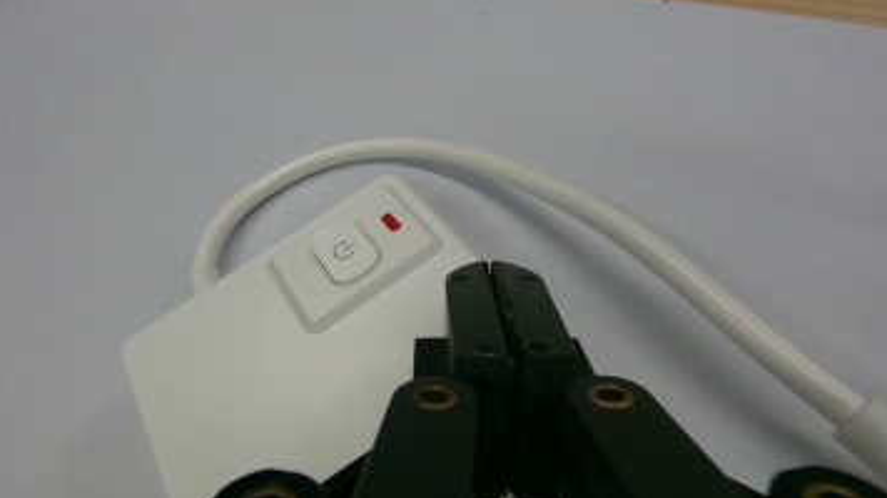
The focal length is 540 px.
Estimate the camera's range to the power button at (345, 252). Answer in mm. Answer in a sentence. The depth is 133 mm.
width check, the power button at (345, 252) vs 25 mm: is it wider no
